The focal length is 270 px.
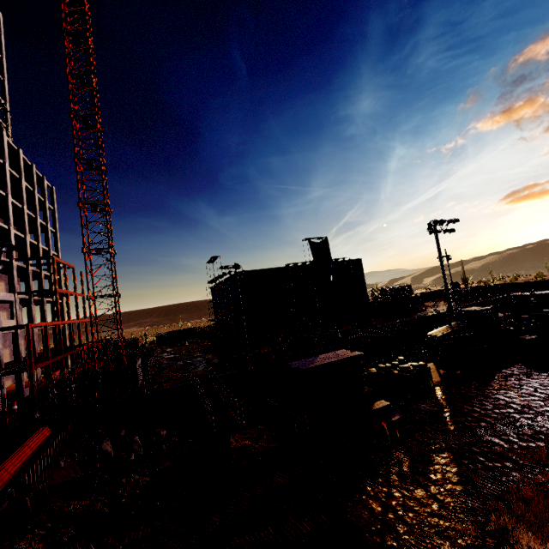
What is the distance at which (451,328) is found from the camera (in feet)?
57.6

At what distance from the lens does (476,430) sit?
39.2 feet

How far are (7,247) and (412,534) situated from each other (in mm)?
18999

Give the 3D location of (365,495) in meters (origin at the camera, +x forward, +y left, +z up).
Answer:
(9.26, -3.08, -7.45)

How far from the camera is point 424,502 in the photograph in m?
8.62

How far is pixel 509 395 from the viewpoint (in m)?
14.6

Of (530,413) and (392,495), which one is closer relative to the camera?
(392,495)

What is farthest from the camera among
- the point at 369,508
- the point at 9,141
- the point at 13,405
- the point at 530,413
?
the point at 9,141

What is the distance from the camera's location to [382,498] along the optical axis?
901cm

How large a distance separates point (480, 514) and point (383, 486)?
273cm

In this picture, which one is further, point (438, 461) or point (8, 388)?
point (8, 388)

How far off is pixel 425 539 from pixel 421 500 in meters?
1.41

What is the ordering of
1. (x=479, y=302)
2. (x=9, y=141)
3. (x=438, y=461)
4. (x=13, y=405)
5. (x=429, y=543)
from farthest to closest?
(x=479, y=302) > (x=9, y=141) > (x=13, y=405) > (x=438, y=461) > (x=429, y=543)

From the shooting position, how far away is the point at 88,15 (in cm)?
3400

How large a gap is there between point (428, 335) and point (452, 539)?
12830mm

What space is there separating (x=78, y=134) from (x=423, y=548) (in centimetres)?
4336

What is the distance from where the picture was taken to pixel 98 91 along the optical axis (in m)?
33.4

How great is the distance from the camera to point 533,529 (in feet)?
23.2

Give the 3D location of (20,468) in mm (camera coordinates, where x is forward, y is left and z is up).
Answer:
(14719, 13638, -10418)

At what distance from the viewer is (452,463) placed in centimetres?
1015

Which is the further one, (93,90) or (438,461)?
(93,90)

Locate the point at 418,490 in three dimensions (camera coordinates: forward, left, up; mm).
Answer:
(9141, -4785, -7184)

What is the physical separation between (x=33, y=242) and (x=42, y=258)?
8.25m
